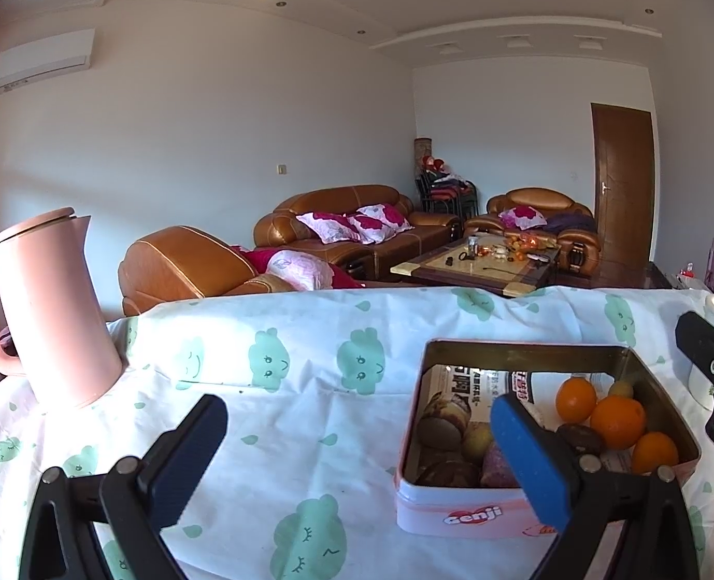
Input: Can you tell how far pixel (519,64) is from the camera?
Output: 306.8 cm
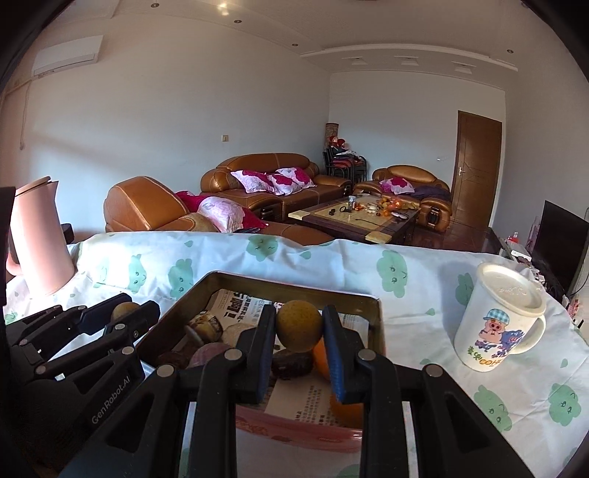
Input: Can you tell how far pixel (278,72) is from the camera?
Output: 272.9 cm
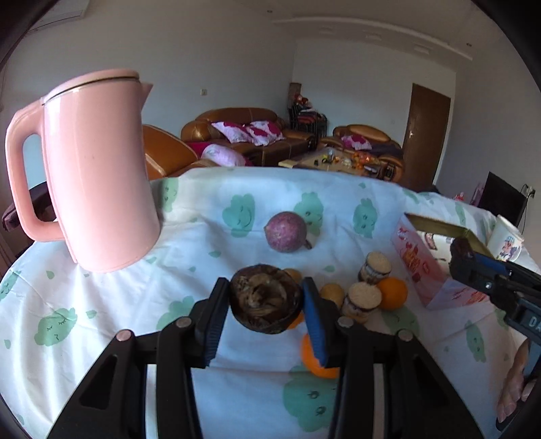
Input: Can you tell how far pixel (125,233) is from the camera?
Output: 19.2 cm
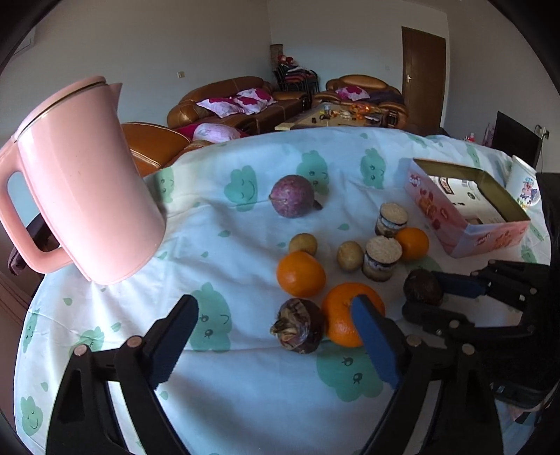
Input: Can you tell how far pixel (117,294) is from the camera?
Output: 18.6 cm
